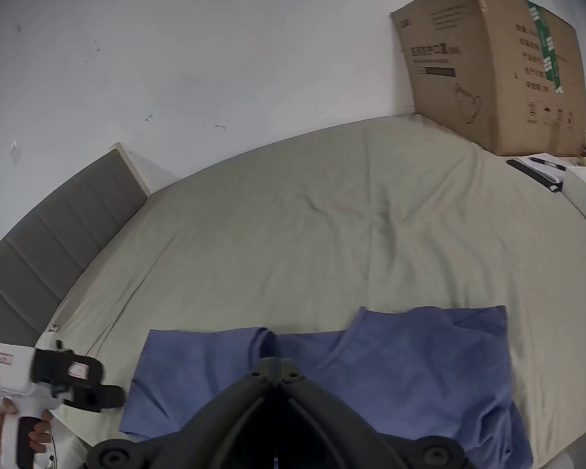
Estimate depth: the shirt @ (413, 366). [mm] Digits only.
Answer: 179
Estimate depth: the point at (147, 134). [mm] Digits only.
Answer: 1029
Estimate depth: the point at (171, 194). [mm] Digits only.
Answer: 982
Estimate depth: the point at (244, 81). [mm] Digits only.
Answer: 914
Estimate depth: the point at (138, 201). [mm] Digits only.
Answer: 1101
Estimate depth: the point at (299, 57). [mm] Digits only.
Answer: 850
